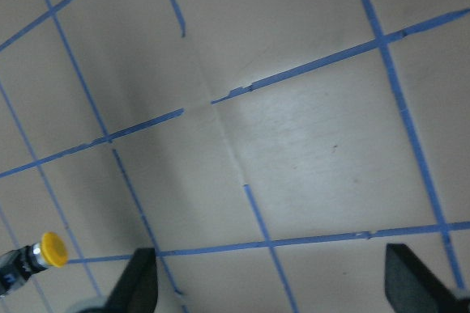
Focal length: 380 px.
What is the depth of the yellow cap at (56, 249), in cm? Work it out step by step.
Actual size ≈ 3.6 cm
Endpoints: (40, 249), (66, 249)
Size in pixels = 66 - 40 = 26 px
Depth = focal length * actual size / size in pixels = 380 * 3.6 / 26 = 52.6 cm
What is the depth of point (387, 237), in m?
0.505
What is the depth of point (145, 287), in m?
0.129
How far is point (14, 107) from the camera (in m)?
0.779
